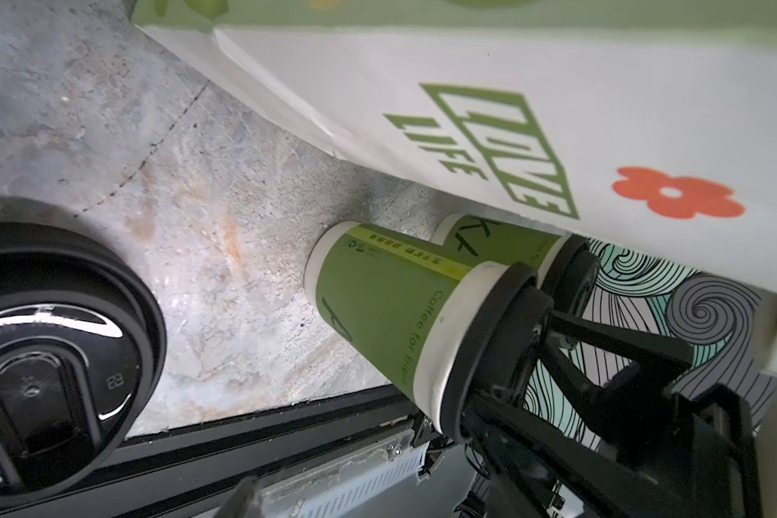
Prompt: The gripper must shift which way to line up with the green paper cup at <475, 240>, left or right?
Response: Right for the green paper cup at <475, 240>.

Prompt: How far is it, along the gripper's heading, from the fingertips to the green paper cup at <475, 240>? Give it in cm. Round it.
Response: 24 cm or so.

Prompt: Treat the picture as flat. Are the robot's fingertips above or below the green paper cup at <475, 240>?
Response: The robot's fingertips appear below the green paper cup at <475, 240> in the picture.

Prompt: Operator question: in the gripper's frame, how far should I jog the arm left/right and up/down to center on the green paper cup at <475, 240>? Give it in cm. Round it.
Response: You'd move 8 cm to the right and 4 cm down.

